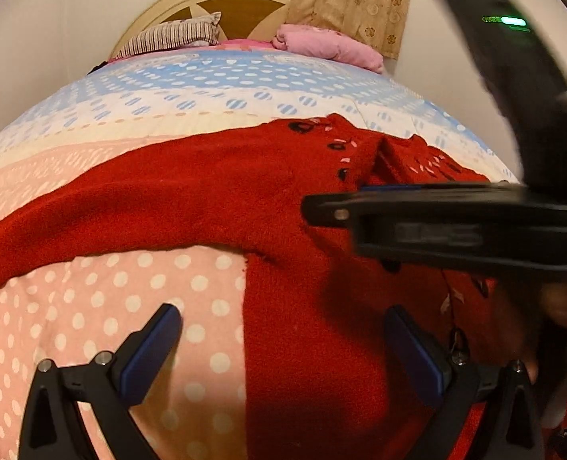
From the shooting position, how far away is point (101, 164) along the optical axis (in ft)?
0.606

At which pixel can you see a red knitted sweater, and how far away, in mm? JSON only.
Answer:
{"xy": [207, 202], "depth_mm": 158}

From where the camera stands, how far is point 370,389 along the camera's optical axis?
90 millimetres

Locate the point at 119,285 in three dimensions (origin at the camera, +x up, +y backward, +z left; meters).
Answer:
(-0.031, -0.115, 0.094)

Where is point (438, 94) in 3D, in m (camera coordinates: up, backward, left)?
(1.151, -1.514, -1.305)

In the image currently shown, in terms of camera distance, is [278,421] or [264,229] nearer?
[278,421]

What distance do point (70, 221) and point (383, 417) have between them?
228mm

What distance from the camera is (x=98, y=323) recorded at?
0.096 m

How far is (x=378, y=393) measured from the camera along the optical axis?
0.291 ft

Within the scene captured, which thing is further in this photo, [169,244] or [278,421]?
[169,244]

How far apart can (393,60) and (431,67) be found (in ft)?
1.135

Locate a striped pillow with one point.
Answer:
(171, 35)

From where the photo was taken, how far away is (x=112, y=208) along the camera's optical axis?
5.59 inches

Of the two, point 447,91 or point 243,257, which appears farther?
point 447,91

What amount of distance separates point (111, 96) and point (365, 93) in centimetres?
59.2

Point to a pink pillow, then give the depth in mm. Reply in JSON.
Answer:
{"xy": [327, 45], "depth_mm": 937}

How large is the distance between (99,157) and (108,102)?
0.771 ft

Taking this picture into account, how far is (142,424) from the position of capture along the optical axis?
0.068 m

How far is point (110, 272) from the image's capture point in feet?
0.389

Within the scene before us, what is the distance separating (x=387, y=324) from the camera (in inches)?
4.15
